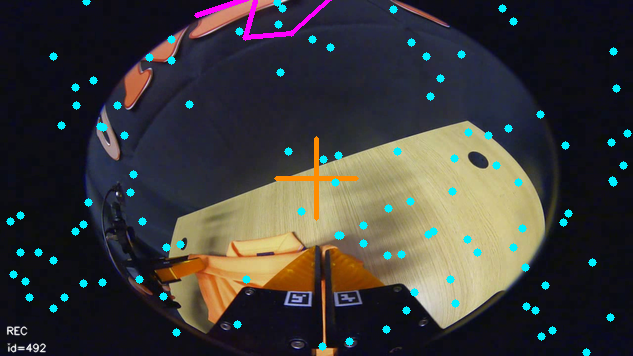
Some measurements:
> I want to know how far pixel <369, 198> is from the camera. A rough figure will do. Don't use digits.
Two hundred forty-seven millimetres.
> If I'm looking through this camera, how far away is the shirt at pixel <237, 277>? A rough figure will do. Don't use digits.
One hundred ninety-four millimetres.
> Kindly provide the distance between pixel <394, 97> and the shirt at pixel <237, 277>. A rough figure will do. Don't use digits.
Four hundred thirty millimetres.
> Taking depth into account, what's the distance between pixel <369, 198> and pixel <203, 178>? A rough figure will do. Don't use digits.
Three hundred sixty millimetres.
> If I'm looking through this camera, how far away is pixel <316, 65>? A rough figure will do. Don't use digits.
One hundred fifty-six millimetres.
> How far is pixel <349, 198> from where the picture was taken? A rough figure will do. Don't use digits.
Two hundred sixty-two millimetres.
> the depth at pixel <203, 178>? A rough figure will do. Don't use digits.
Three hundred five millimetres.
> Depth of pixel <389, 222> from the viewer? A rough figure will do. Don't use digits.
Two hundred five millimetres.
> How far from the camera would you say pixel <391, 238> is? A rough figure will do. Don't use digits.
One hundred eighty-seven millimetres.
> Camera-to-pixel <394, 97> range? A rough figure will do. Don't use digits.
Two hundred ten millimetres.
